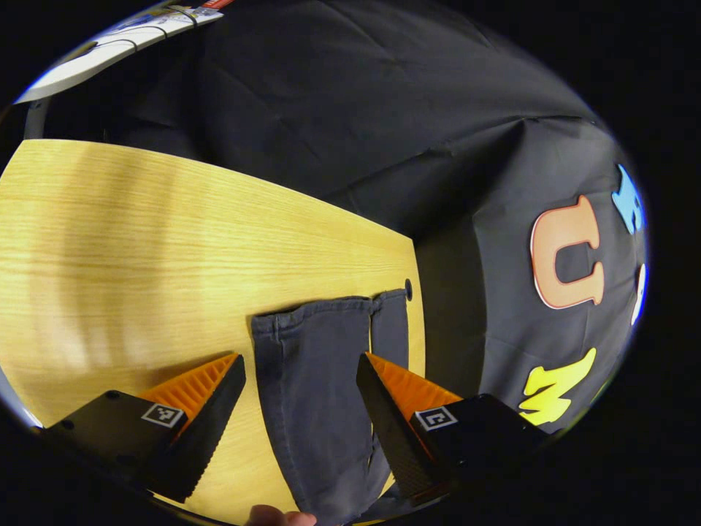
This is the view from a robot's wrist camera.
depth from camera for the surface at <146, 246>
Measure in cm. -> 9.5 cm.
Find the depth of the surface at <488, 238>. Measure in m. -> 0.493 m.
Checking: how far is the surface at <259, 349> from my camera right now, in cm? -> 15.3 cm.
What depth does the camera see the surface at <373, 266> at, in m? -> 0.372 m.
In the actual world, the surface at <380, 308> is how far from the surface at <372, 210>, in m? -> 0.475 m.
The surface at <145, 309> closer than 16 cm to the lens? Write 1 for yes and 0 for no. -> 1
